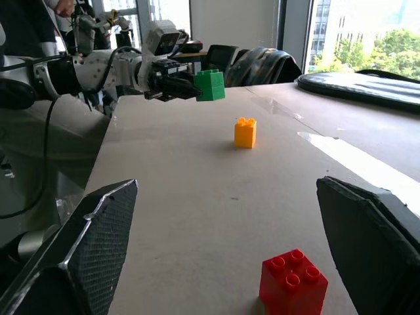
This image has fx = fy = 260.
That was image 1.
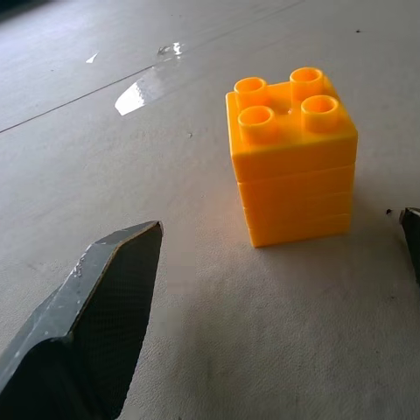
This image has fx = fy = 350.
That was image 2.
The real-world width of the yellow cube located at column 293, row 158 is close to 3.2 cm.
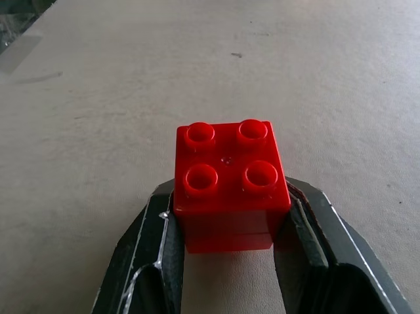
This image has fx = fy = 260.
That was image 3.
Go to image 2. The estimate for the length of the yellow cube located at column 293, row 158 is 4.9 cm.
